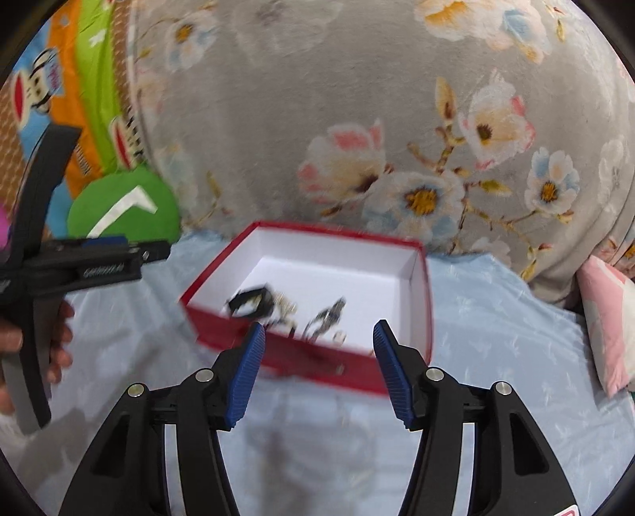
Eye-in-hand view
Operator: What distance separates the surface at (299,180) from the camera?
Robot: 490 mm
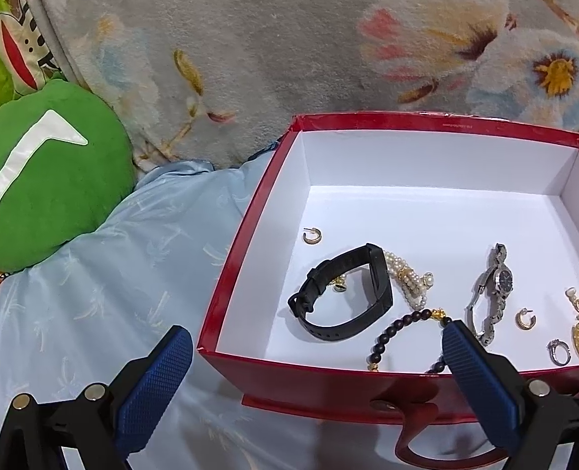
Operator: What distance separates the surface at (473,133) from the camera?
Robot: 253 mm
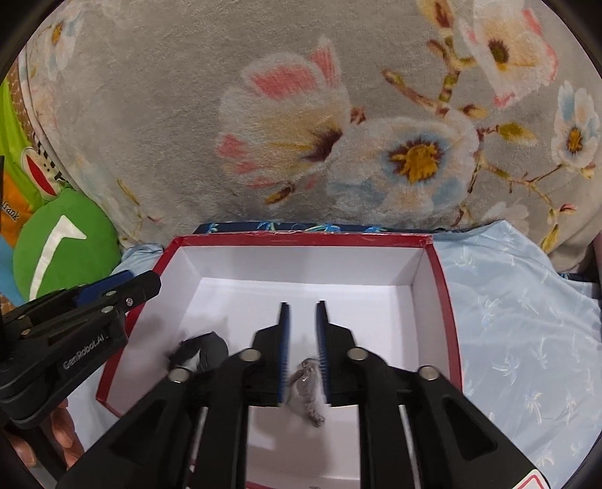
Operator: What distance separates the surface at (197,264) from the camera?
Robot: 321 mm
